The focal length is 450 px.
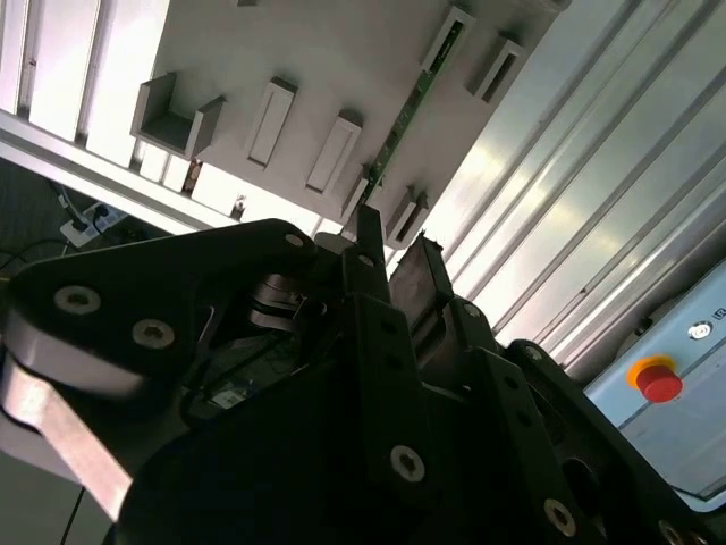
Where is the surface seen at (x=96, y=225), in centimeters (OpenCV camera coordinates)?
(-74.5, -12.6, 125.5)

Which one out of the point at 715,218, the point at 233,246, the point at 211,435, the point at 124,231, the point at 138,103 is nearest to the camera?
the point at 211,435

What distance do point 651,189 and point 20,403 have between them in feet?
1.223

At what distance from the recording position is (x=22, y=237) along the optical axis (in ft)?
4.314

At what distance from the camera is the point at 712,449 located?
41.4 centimetres

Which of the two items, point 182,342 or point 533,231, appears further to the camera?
point 533,231

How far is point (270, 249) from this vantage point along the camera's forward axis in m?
0.103

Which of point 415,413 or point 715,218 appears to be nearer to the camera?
point 415,413

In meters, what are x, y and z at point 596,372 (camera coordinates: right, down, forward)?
(0.218, 0.095, 0.413)

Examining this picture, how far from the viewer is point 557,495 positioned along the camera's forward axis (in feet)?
0.227

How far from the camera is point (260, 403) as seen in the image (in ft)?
0.231

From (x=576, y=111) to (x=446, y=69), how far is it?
0.094 m

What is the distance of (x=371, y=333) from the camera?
86 millimetres

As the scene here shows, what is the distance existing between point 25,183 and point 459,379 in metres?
1.501

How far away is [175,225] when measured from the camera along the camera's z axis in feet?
1.154

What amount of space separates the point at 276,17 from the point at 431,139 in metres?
0.122

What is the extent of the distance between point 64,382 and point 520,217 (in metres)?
0.322

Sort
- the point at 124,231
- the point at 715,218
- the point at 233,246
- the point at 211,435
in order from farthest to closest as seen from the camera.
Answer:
the point at 124,231 → the point at 715,218 → the point at 233,246 → the point at 211,435

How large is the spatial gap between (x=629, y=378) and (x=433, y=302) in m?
0.315

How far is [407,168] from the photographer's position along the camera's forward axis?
313 millimetres

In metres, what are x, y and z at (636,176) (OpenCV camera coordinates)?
(0.197, -0.067, 0.317)

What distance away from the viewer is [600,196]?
1.070ft

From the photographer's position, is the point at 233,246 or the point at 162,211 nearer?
the point at 233,246
